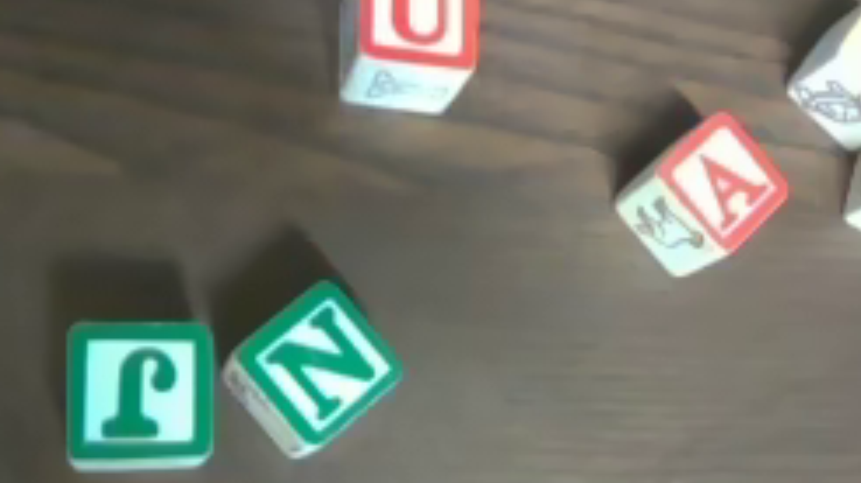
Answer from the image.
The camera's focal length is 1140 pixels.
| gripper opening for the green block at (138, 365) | 3.0 centimetres |
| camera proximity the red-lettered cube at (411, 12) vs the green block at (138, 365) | The green block |
